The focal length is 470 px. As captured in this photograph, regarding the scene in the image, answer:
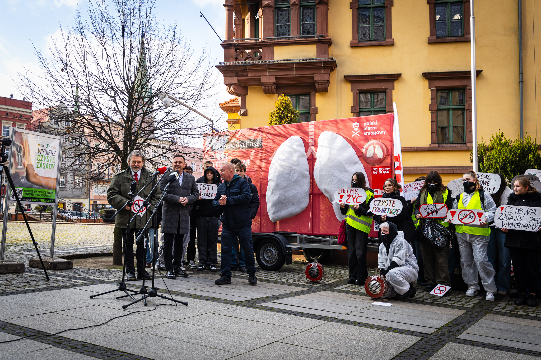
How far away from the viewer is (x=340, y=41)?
17.0 meters

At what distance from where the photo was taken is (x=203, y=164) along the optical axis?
38.2 feet

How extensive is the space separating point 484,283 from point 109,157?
9608 millimetres

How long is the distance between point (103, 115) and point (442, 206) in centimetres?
796

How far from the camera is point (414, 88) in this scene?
1647 centimetres

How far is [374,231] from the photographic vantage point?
9.12 m

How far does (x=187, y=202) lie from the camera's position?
8.41 metres

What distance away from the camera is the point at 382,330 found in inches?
201

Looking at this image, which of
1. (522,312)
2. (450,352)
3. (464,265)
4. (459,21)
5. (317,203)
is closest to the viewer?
(450,352)

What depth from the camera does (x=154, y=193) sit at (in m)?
8.12

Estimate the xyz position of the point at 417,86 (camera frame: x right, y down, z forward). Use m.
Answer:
(5.20, -3.32, 16.47)

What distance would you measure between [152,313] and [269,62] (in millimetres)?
12720

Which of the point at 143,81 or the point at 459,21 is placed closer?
the point at 143,81

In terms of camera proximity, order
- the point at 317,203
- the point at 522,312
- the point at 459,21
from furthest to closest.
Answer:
the point at 459,21 → the point at 317,203 → the point at 522,312

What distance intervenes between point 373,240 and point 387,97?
8.39 metres

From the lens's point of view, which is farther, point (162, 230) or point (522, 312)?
point (162, 230)

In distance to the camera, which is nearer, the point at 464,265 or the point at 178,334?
the point at 178,334

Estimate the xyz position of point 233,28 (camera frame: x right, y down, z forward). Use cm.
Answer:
(-142, -580, 1778)

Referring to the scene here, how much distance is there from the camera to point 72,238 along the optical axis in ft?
65.1

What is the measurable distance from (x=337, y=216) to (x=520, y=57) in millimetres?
10375

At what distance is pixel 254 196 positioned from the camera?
30.3 feet

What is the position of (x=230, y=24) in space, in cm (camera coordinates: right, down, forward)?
(-153, -593, 1769)

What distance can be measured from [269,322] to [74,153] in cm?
883
